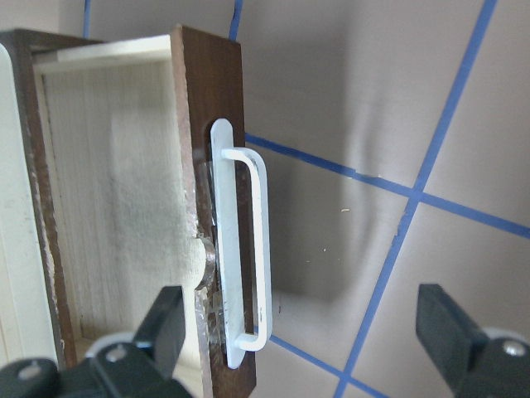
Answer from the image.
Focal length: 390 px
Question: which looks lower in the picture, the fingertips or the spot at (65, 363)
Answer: The spot at (65, 363).

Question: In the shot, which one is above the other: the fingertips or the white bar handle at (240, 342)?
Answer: The fingertips.

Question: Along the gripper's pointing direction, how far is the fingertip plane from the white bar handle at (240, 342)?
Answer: Approx. 5.6 inches.

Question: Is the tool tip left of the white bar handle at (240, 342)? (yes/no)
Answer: No.

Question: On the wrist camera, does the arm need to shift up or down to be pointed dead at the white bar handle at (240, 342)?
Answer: Down.

